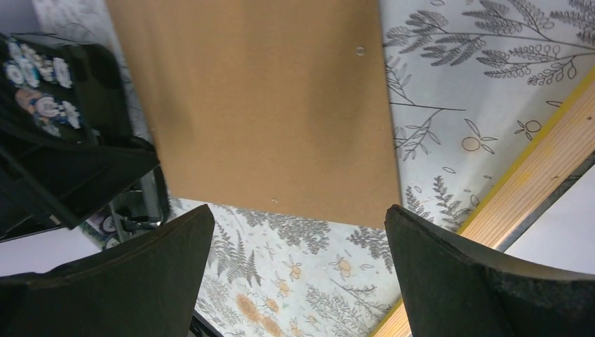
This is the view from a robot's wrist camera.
Estimate how far from the lens the spot at x=29, y=213 is. [inches] -> 9.3 inches.
For this image, is the camera closer to the spot at x=177, y=303 or not, when compared with the spot at x=266, y=126? -> Yes.
Using depth, how far is the spot at x=266, y=126 from the spot at x=581, y=247? [inches] -> 8.0 inches.
How far off is the spot at x=33, y=241 from whoever took this picture? [inches] -> 24.8 inches.
